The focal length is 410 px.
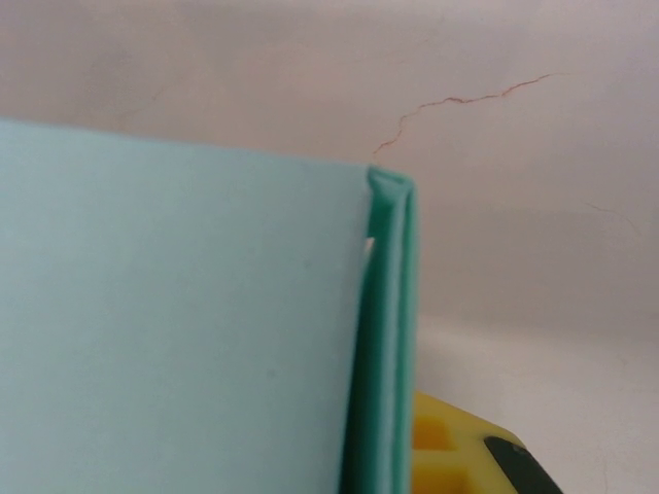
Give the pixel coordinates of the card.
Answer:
[386, 329]

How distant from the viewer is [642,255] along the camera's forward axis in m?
0.170

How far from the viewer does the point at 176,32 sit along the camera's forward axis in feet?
0.742

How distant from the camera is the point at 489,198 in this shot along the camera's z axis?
184 mm

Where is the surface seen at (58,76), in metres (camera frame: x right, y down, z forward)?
(-0.155, -0.098, 0.230)

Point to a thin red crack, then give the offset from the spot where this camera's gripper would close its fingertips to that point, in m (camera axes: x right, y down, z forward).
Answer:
(453,100), offset (0.060, -0.105, 0.102)

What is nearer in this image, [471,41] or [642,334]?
[642,334]

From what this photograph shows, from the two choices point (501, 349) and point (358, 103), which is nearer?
point (501, 349)

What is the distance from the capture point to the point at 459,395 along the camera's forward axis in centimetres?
16.8

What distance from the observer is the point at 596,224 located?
17.5cm

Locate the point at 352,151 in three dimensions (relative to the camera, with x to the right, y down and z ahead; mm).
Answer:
(12, -46, 197)

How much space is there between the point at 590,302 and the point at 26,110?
1.004 feet

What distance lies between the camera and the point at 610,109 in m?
0.185

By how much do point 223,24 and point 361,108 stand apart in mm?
95

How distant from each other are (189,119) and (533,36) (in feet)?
0.588

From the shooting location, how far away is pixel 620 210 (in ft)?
0.576

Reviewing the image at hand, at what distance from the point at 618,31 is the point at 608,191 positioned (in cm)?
8.2

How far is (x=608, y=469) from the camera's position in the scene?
156mm

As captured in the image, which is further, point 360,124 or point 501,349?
point 360,124
